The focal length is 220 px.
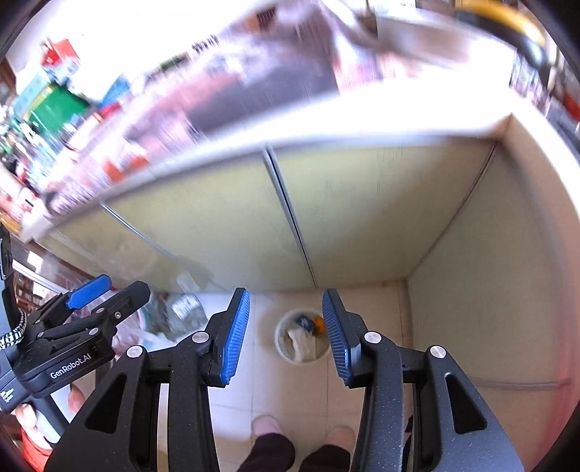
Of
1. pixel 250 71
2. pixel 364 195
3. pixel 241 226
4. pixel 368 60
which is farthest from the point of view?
pixel 241 226

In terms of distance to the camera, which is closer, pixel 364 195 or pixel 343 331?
pixel 343 331

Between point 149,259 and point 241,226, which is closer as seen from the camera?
point 241,226

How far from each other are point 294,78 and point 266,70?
0.030 m

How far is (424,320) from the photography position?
52.6cm

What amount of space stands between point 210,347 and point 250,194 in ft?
0.789

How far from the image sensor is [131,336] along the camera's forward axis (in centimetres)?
74.3

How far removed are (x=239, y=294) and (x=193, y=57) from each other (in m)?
0.241

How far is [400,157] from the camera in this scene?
215 mm

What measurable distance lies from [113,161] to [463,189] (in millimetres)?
487

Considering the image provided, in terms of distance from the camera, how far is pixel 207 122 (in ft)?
0.575

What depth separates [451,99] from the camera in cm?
13.0

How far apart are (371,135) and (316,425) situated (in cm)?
88.2

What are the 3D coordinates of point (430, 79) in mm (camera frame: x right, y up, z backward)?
(143, 156, -138)

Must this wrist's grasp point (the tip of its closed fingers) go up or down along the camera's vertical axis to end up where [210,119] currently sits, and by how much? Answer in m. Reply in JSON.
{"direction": "up", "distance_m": 0.147}

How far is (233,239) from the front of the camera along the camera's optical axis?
411 millimetres

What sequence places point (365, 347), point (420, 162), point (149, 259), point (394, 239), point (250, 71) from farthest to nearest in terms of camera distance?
point (149, 259) → point (394, 239) → point (420, 162) → point (250, 71) → point (365, 347)

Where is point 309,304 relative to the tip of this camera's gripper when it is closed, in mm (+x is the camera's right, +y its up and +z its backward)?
(94, -203, -679)

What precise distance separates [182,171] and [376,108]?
0.220 metres

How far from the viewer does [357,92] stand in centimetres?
14.5

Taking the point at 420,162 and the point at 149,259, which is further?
the point at 149,259

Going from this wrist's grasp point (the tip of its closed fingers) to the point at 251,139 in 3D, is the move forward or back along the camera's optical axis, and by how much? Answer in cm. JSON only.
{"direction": "forward", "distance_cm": 5.7}

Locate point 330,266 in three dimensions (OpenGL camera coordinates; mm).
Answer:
(118, -66, -548)

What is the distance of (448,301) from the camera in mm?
380

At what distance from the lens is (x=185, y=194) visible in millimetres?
280

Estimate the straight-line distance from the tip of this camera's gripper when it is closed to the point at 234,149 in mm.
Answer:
148

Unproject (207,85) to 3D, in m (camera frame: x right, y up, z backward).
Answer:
(-0.082, 0.166, -0.189)
